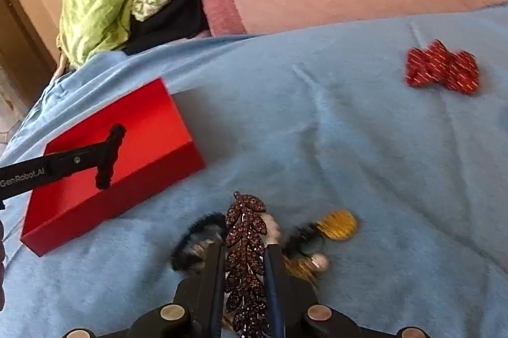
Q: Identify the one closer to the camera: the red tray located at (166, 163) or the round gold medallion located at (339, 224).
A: the round gold medallion
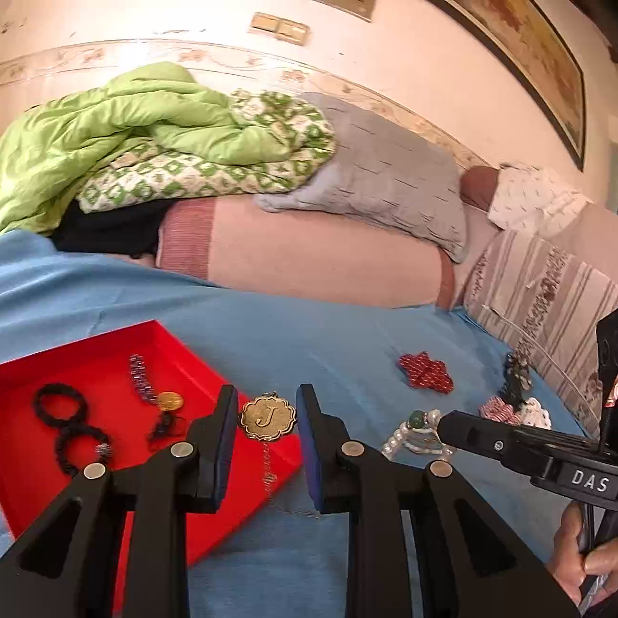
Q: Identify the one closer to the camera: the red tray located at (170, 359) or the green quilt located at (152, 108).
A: the red tray
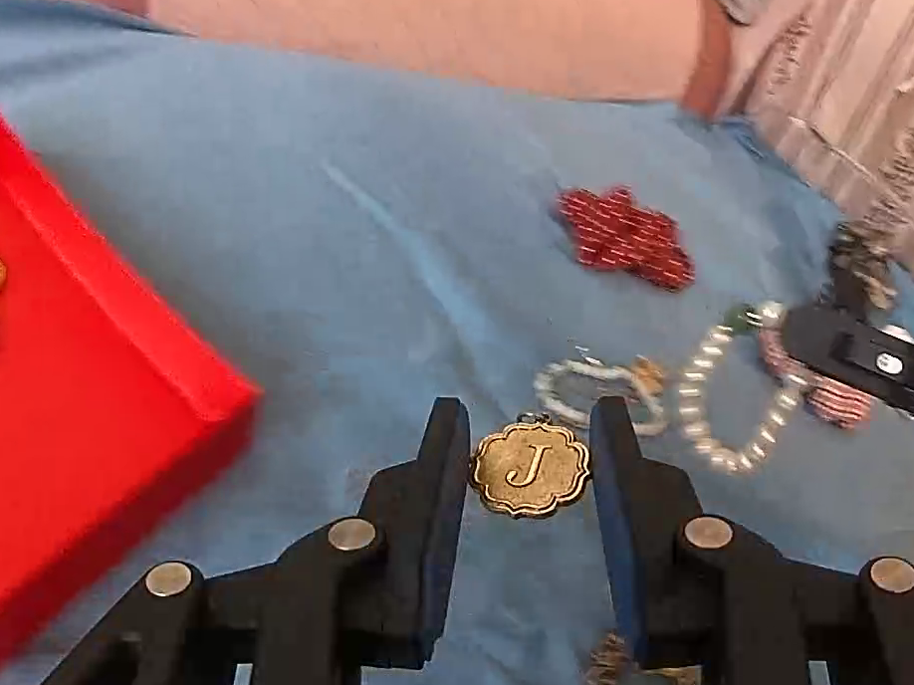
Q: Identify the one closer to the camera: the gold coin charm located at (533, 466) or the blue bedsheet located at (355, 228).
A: the gold coin charm
